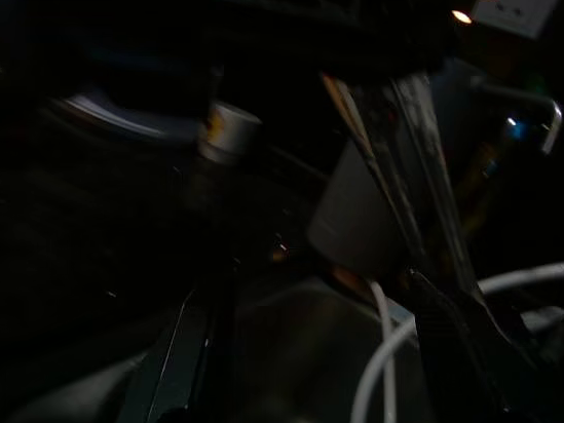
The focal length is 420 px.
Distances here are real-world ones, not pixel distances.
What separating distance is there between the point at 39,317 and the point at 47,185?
0.546ft

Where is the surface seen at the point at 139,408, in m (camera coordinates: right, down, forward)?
(-0.023, 0.031, 0.065)

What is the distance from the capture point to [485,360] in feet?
0.234

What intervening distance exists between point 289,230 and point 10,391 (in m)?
0.341

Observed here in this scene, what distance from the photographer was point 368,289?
47.5 cm

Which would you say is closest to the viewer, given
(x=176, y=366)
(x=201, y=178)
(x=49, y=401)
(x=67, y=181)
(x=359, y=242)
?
(x=176, y=366)

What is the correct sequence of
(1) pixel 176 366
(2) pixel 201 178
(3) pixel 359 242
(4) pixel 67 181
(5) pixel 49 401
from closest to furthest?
(1) pixel 176 366 < (5) pixel 49 401 < (4) pixel 67 181 < (3) pixel 359 242 < (2) pixel 201 178

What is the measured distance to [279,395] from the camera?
0.470 metres

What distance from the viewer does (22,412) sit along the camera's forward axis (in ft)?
0.672

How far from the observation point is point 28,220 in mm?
302

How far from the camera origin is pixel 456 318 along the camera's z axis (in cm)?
8.1

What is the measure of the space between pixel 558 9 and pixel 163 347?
21.87 inches

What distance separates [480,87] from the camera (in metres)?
0.378

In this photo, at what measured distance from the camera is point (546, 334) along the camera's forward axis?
433mm

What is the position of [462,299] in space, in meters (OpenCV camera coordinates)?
(0.038, 0.019, 0.087)

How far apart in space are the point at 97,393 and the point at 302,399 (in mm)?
290

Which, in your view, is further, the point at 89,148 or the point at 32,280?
the point at 89,148

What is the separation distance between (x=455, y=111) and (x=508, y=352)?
0.362 meters

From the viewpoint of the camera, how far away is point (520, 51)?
475 mm

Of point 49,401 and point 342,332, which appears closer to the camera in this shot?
point 49,401

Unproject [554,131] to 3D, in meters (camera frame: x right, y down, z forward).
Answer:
(0.201, -0.059, 0.303)

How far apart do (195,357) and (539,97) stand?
351 millimetres

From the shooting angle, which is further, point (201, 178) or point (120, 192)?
point (201, 178)
